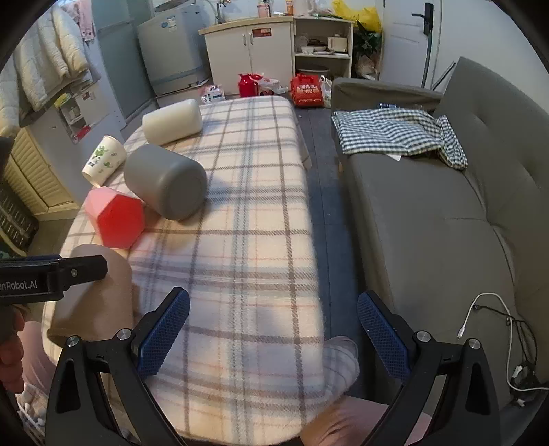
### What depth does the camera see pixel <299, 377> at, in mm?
132 mm

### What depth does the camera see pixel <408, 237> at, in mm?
423 mm

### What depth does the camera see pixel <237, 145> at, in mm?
309 mm

